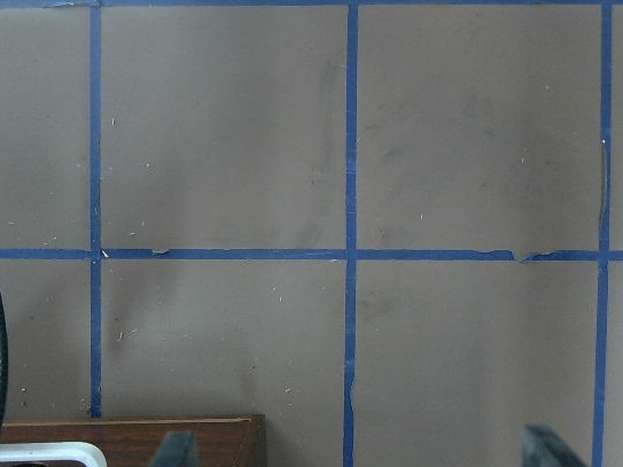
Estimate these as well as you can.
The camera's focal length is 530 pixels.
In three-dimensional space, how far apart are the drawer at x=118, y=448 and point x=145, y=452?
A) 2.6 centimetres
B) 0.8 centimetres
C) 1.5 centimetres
A

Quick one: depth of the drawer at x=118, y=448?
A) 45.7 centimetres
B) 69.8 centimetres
A

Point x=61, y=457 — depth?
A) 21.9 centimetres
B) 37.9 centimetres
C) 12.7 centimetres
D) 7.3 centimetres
B

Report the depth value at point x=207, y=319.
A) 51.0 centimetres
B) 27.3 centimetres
A

